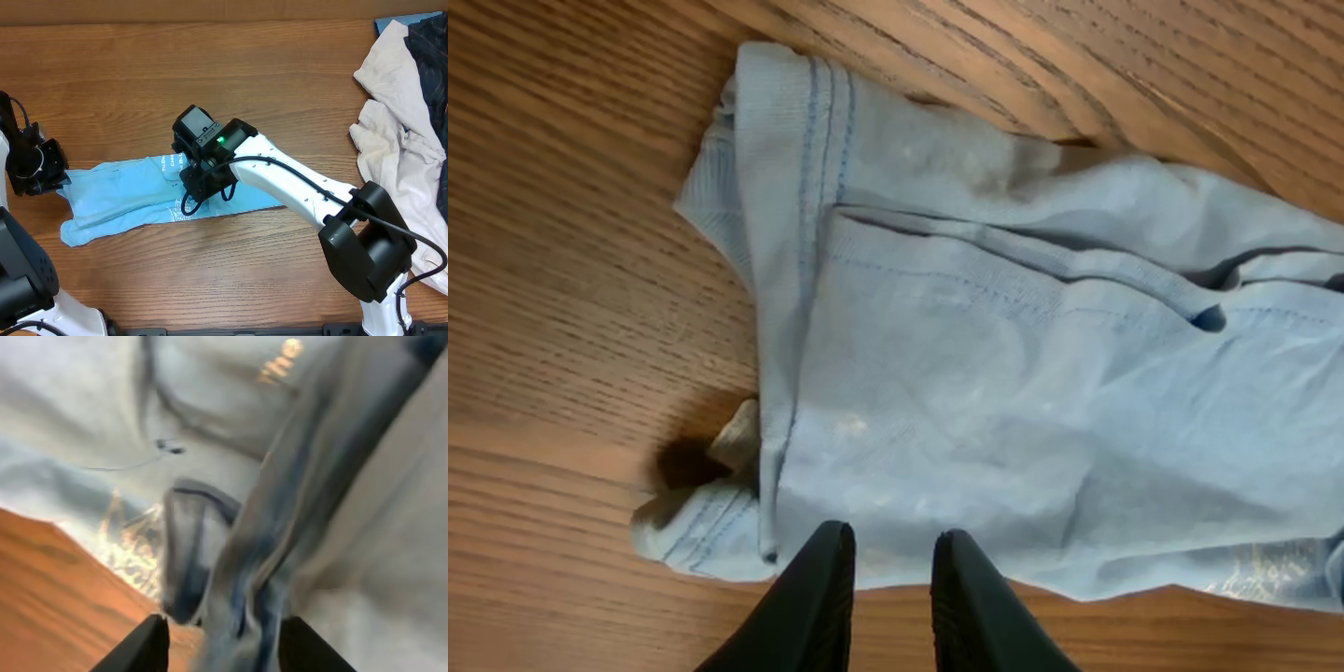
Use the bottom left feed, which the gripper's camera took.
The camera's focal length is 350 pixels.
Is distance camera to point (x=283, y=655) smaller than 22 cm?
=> Yep
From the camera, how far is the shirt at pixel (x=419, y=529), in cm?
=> 13.1 cm
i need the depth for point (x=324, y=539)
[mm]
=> 134 mm
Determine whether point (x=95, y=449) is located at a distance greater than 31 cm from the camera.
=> Nope
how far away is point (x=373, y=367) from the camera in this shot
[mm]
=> 117 mm
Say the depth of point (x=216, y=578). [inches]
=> 5.1 in
